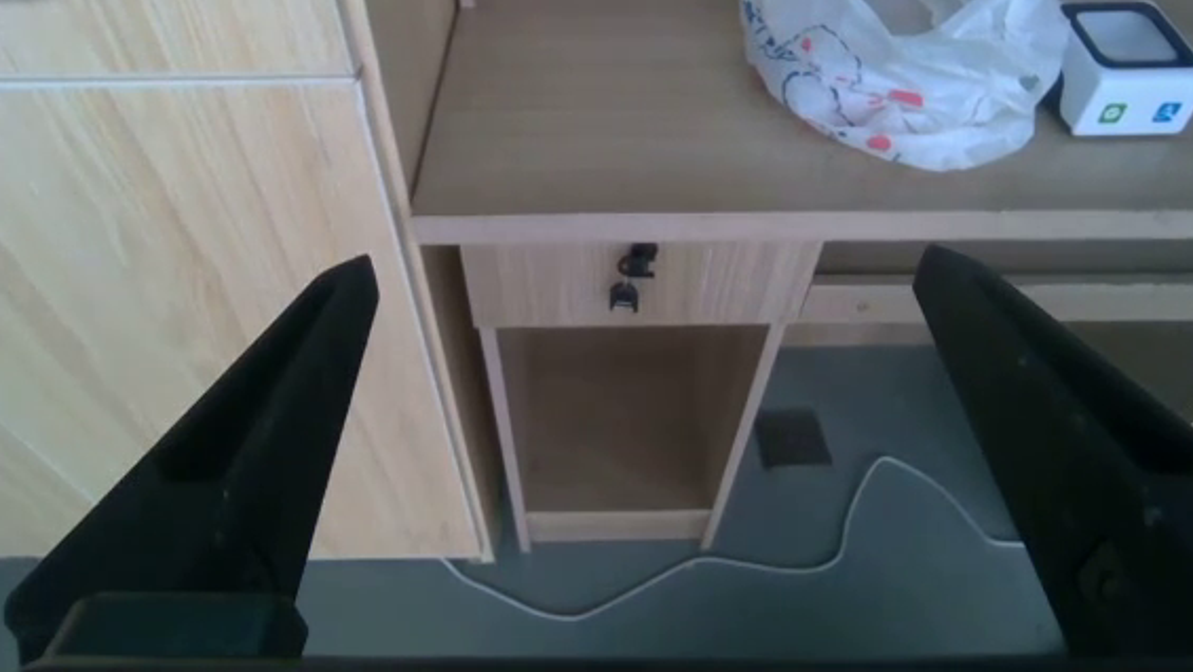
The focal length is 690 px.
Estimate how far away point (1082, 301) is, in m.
0.62
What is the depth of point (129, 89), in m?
0.43
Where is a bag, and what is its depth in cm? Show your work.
Position in the image: (947, 49)
Opposite edges: (746, 41), (1067, 41)
Apparent size = 1067 − 746 = 321 px
True size ≈ 24.3 cm
Distance from the camera = focal length × true size ÷ apparent size = 690 × 24.3 ÷ 321 = 52.2 cm
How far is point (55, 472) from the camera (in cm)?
78.7
